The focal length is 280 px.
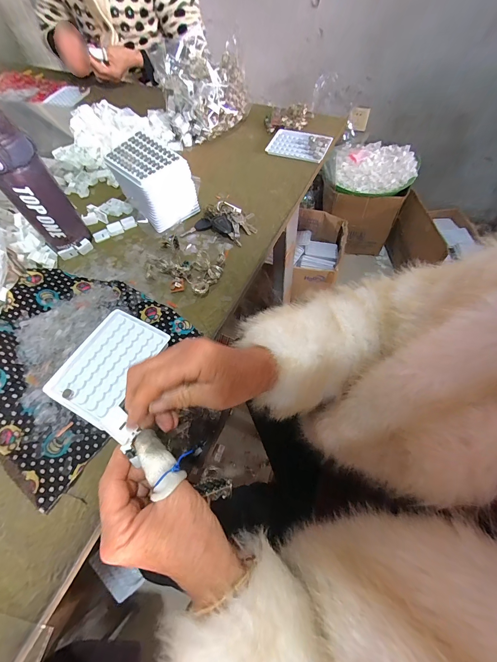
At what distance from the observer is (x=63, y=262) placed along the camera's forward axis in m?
0.50

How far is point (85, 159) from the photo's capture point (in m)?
0.61

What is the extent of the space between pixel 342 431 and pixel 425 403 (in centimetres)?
9.6

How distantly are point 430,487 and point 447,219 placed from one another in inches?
54.67

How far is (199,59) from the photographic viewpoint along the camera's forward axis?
2.014 feet

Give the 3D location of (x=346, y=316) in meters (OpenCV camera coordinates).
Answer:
(0.107, -0.016, 0.306)

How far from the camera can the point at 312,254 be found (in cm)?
108.4

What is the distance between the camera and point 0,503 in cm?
31.2

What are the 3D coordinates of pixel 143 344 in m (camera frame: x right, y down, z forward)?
(-0.135, 0.018, 0.365)

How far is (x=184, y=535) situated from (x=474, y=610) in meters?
0.17

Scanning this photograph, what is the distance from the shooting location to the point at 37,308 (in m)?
0.43

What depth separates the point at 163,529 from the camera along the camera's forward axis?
0.662 feet

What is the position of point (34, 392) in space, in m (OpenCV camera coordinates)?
(-0.277, 0.080, 0.365)

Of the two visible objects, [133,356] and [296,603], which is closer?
[296,603]

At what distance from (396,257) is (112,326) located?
1277 millimetres

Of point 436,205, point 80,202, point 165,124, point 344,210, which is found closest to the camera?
point 80,202

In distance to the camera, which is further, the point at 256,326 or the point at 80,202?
the point at 80,202

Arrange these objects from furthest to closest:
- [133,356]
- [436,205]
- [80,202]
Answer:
[436,205]
[80,202]
[133,356]

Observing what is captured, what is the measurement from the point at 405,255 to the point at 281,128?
0.88 m

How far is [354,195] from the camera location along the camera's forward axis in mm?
1132

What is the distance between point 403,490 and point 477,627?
10.2cm

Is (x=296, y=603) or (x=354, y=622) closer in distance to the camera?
(x=354, y=622)

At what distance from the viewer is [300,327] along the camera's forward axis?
0.28m
